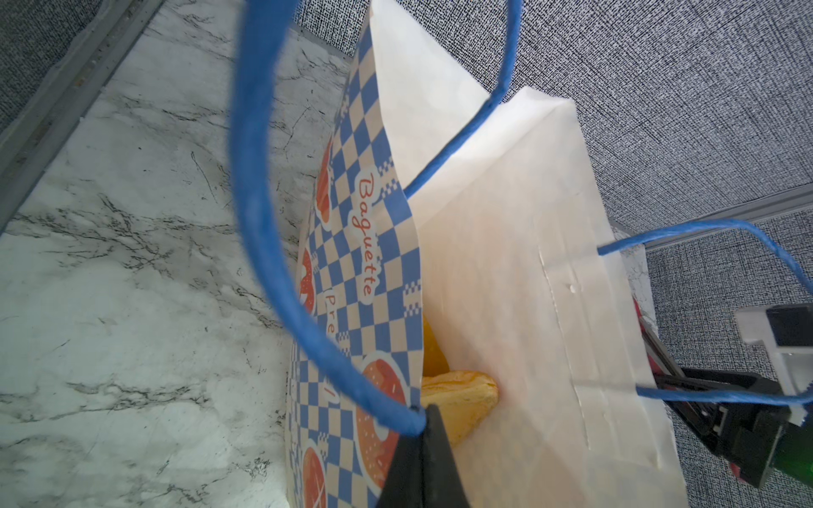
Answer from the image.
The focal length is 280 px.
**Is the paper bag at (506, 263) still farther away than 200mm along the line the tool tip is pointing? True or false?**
False.

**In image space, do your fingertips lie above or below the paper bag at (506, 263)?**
The fingertips appear below the paper bag at (506, 263) in the photo.

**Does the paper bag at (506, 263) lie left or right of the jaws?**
Aligning the TCP with the paper bag at (506, 263) requires a shift to the right.

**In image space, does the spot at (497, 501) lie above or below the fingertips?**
In the shot, the spot at (497, 501) is below the fingertips.

